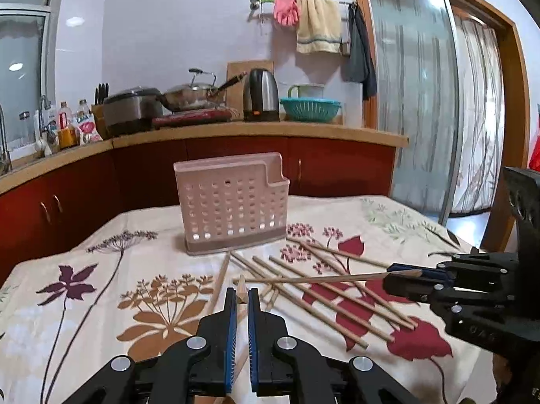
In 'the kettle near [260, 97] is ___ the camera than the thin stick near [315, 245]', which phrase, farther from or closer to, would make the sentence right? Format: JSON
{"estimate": "farther from"}

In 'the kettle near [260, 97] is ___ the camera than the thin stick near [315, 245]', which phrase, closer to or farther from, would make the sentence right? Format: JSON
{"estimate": "farther from"}

